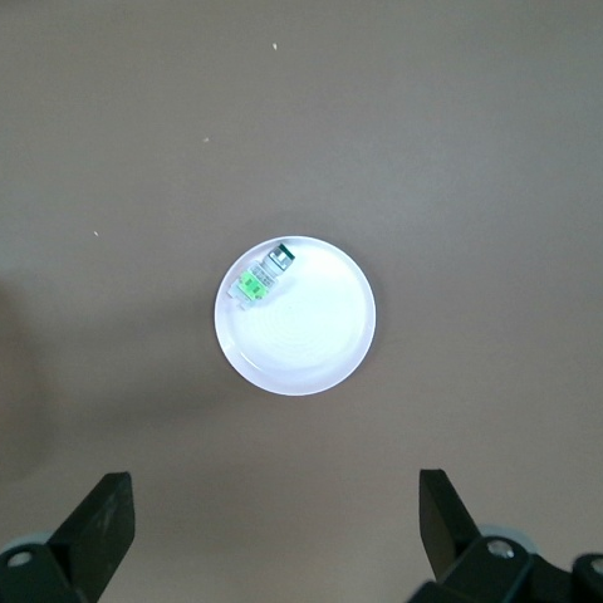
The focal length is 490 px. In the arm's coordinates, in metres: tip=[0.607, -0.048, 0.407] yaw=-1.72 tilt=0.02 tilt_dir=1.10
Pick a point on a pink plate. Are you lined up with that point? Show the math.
Pink plate: at (317, 344)
Spot straight below the gripper: (302, 316)
Gap right in the image ~ 0.016 m
Gap up in the image ~ -0.034 m
Image right, in the arm's axes = (cos(yaw), sin(yaw)) = (cos(-1.72), sin(-1.72)) = (-0.149, -0.989)
Image up, in the arm's axes = (-sin(yaw), cos(yaw)) = (0.989, -0.149)
Move = gap right * image right + gap up * image up = 0.016 * (-0.149, -0.989) + (-0.034) * (0.989, -0.149) = (-0.036, -0.011) m
New position = tip + move = (0.607, -0.048) + (-0.036, -0.011) = (0.571, -0.059) m
Length of the move = sqrt((-0.036)**2 + (-0.011)**2) = 0.038 m
Lined up (within 0.02 m)? 0.038 >= 0.02, so no
